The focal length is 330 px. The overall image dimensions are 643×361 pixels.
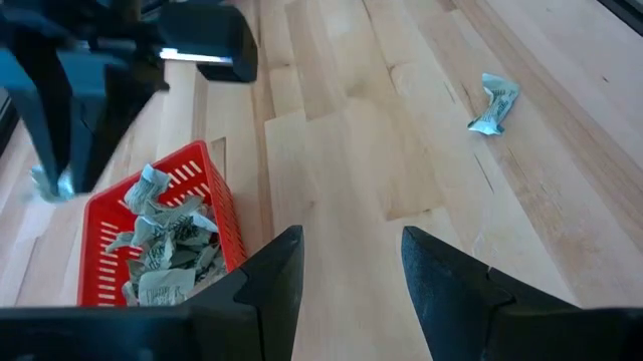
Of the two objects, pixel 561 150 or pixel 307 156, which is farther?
pixel 307 156

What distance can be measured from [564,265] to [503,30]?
0.214m

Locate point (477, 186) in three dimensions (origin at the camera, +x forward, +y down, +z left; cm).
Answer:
(23.0, 0.1, -10.9)

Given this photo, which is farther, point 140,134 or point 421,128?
point 140,134

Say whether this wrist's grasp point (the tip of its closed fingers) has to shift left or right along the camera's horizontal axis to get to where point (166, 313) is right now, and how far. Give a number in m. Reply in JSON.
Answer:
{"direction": "left", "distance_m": 0.027}

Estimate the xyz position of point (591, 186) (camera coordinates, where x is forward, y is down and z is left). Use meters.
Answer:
(0.207, 0.001, -0.172)

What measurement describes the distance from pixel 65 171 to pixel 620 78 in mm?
369

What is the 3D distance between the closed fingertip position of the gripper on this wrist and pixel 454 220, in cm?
13.9

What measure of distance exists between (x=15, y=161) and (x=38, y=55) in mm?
386

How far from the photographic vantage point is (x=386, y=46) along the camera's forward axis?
12.94 inches

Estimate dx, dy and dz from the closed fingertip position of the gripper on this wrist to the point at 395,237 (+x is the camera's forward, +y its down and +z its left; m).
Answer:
(0.120, 0.018, -0.040)

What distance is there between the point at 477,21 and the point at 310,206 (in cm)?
23.8

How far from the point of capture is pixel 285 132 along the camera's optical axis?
0.311 m

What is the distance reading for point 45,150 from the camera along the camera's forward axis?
0.549 feet

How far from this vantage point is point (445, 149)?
0.252 m

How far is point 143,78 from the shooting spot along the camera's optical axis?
0.175 meters

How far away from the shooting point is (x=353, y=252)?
23.4 cm

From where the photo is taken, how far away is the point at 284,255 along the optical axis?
0.082m

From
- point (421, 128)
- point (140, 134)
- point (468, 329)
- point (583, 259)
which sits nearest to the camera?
point (468, 329)

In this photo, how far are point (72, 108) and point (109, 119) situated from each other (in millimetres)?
16

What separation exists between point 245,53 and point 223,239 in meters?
0.112

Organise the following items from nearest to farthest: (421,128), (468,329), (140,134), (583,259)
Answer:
(468,329), (583,259), (421,128), (140,134)

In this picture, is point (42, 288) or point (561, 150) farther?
point (42, 288)

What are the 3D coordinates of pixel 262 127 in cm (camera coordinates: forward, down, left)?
(32.5, -5.6, 6.2)

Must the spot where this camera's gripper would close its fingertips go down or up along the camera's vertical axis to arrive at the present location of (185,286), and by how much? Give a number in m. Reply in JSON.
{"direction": "down", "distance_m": 0.050}

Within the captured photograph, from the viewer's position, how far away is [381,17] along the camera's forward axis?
35.4 centimetres

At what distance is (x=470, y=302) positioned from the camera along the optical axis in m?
0.066
